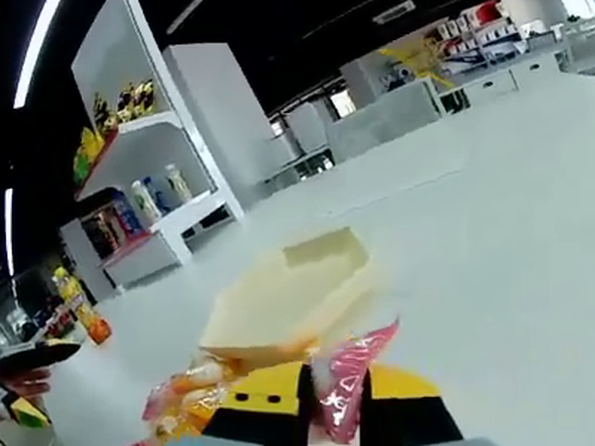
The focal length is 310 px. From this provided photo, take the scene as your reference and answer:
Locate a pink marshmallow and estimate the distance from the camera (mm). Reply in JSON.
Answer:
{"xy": [356, 373], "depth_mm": 93}

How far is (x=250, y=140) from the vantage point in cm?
324.3

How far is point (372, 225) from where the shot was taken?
439mm

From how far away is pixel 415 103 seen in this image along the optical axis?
1.020 metres

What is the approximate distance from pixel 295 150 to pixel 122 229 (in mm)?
1865

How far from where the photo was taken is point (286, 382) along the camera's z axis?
0.089 m

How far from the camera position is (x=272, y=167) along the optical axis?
11.010ft

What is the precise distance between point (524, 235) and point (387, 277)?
137 millimetres

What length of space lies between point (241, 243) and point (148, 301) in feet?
1.111

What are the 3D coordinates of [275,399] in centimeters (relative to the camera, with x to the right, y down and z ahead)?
(-0.7, 5.1, 8.1)

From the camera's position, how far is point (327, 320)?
0.255m

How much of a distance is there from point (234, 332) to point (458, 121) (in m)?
0.816

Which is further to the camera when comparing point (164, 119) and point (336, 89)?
point (336, 89)

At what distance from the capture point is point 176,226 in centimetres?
105.0

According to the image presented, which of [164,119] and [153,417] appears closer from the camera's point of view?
[153,417]

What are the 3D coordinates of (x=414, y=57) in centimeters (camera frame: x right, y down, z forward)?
(252.9, -372.6, 594.4)

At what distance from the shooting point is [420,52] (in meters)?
5.870

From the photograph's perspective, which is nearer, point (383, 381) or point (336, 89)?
point (383, 381)
